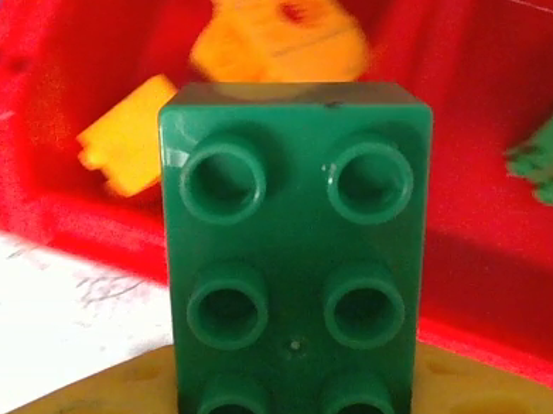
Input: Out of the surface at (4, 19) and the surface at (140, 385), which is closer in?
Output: The surface at (140, 385).
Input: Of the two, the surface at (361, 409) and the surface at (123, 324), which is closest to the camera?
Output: The surface at (361, 409).
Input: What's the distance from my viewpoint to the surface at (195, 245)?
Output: About 6.8 centimetres.
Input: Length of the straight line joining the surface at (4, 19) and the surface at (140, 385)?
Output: About 14.1 centimetres.
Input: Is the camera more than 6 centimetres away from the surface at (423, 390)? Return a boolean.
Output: True
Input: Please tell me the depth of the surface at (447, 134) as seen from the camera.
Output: About 23.7 centimetres.
